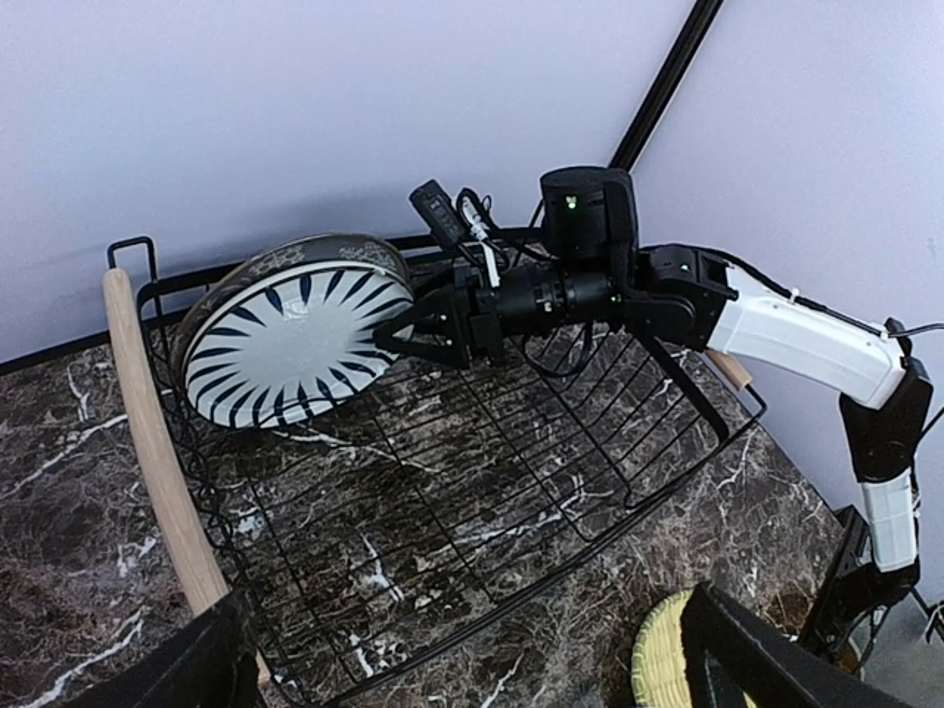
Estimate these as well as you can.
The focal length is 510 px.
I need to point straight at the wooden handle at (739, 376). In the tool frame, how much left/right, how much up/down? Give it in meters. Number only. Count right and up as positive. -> [+0.252, -0.099]
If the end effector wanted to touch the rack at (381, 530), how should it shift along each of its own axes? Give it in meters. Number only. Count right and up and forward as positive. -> [-0.072, -0.224, +0.261]
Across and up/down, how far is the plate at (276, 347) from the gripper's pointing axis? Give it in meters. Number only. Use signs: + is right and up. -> [-0.150, -0.064]
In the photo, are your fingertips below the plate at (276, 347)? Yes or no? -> yes
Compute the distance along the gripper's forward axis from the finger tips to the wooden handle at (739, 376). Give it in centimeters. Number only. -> 30.9
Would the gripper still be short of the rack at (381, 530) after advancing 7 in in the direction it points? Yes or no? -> yes
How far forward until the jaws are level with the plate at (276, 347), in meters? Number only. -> 0.293
